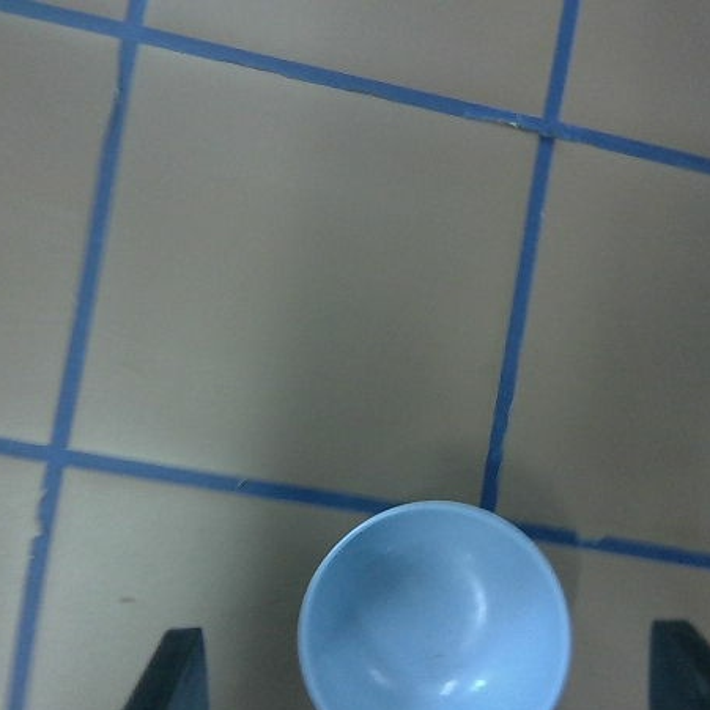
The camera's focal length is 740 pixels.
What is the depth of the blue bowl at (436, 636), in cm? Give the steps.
Actual size ~ 13.6 cm
Edges: (299, 628), (569, 628)
Size in the image = 569 - 299 = 270 px
Depth = focal length * actual size / size in the image = 740 * 13.6 / 270 = 37.3 cm
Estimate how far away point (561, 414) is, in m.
0.43
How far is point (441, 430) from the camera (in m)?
0.43
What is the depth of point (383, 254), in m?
0.41
